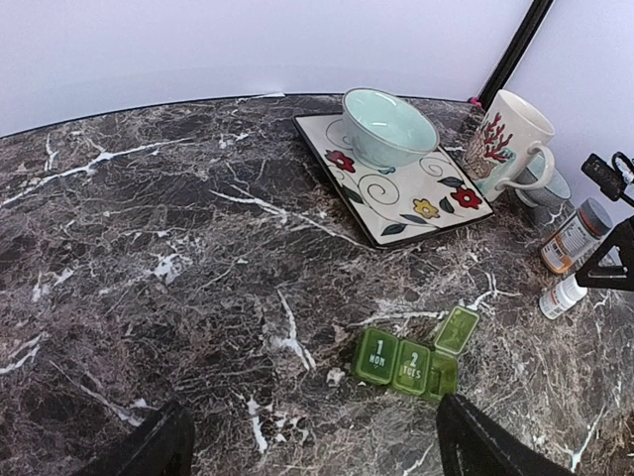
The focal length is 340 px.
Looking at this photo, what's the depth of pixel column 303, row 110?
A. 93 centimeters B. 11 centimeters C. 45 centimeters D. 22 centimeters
C

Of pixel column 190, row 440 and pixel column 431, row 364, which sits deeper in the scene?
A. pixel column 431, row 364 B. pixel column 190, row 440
A

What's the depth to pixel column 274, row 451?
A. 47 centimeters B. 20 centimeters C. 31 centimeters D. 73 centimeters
B

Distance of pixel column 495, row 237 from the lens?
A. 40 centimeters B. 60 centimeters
A

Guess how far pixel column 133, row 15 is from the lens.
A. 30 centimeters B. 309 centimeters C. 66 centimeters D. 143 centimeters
A

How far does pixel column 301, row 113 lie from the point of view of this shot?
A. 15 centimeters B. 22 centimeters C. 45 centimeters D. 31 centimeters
C

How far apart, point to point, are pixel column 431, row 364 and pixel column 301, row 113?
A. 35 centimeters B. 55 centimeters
A

